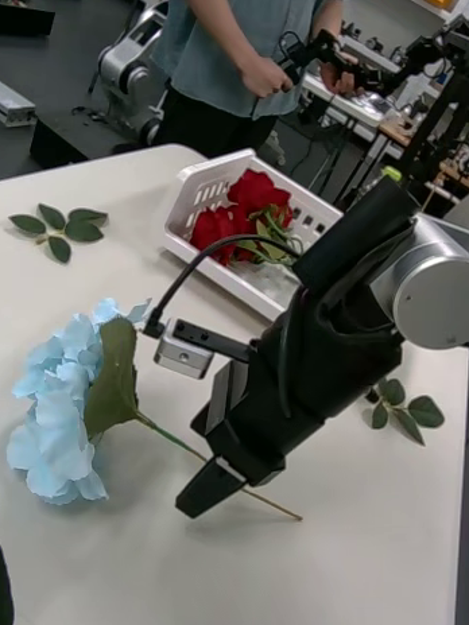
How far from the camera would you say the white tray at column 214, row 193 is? The white tray at column 214, row 193 sits about 33.0in away.
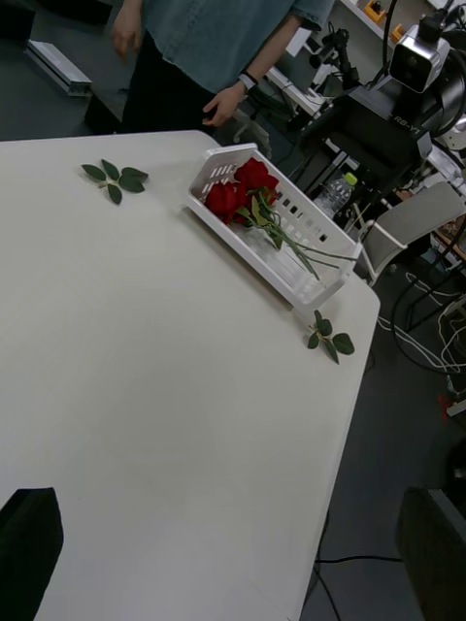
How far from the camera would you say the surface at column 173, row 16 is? The surface at column 173, row 16 sits about 43.9in away.
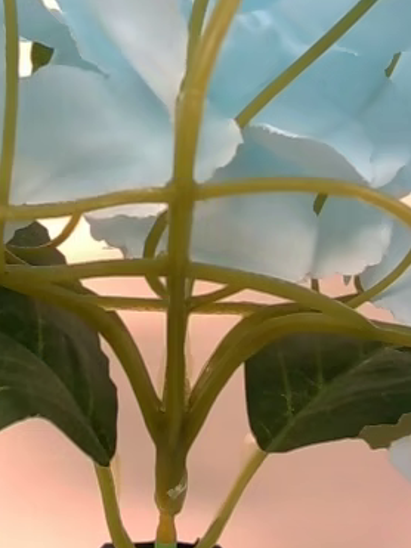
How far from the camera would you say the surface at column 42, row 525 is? The surface at column 42, row 525 sits about 9.0in away.
